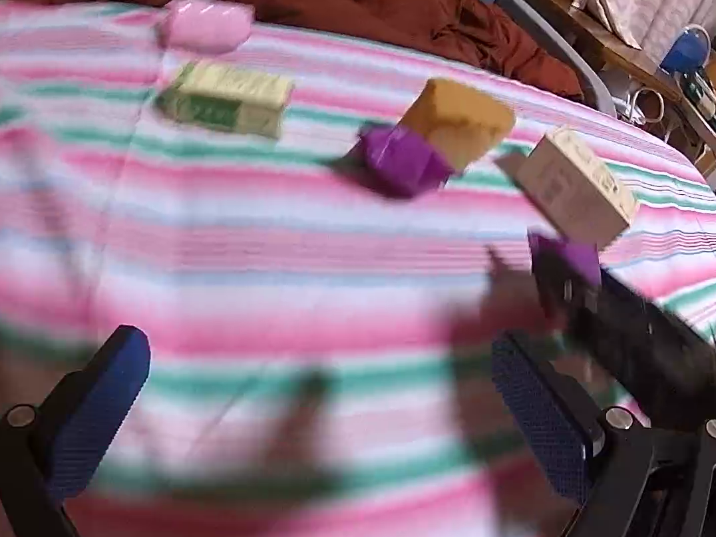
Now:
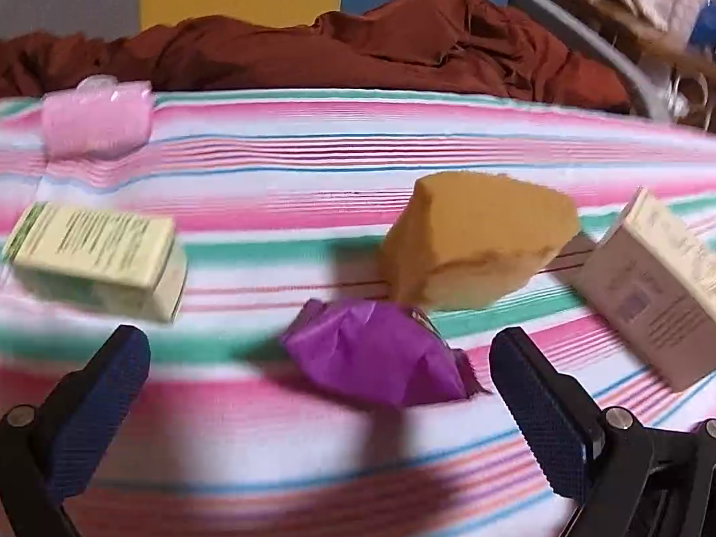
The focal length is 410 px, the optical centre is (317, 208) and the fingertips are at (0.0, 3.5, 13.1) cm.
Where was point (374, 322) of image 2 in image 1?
[408, 134]
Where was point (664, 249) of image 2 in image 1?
[574, 158]
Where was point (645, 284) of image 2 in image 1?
[561, 176]
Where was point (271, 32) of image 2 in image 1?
out of view
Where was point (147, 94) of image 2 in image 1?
[249, 14]
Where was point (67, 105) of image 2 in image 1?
[188, 9]
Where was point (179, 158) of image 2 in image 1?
[264, 59]
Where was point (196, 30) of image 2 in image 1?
out of view
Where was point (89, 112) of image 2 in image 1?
[204, 17]
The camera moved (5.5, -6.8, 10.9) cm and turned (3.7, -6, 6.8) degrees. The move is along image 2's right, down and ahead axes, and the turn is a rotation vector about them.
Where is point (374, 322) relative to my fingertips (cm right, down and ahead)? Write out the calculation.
In image 1: (408, 134)
Lens distortion: small
Without the rotation = (408, 134) rotated by (-3.7, 6, -6.8) degrees = (445, 146)
Parallax in y = 146 - 322 = -176 px
Pixels from centre = 146 - 208 = -62 px
Depth = (focal length * move down - pixels from centre * move ahead) / parallax = (410 * (-6.8) - (-62) * 10.9) / (-176) = (-2788 - (-675.8)) / (-176) = -2112.2 / (-176) = 12.0 cm
Right of the camera ~ 1.7 cm
Down from the camera ~ 3.5 cm
From the fingertips = (right, down, depth) - fingertips = (1.7, 3.5, 12.0) - (0.0, 3.5, 13.1) = (1.7, 0.0, -1.1) cm
Between the fingers? yes
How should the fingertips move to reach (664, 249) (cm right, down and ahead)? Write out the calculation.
In image 1: (574, 158)
Lens distortion: too large to triangulate
Depth ~ 14.0 cm
Right of the camera ~ 16.3 cm
Down from the camera ~ 1.9 cm
From the fingertips = (right, down, depth) - fingertips = (16.3, 1.9, 14.0) - (0.0, 3.5, 13.1) = (16.3, -1.6, 0.9) cm
Between the fingers? no
